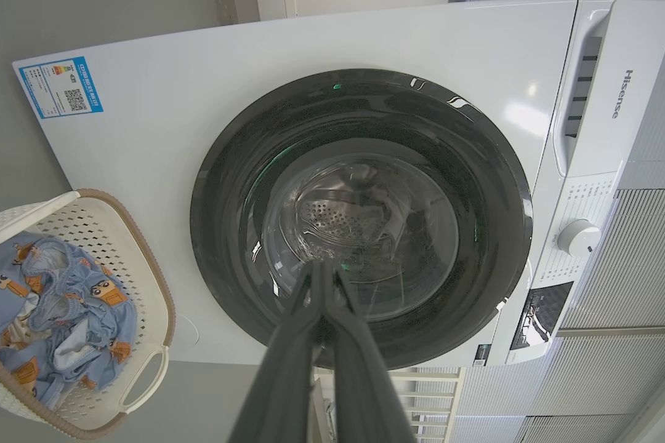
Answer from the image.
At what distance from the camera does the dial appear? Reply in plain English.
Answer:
The dial sits about 41.0 centimetres away.
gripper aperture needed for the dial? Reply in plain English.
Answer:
It's about 5.1 centimetres across.
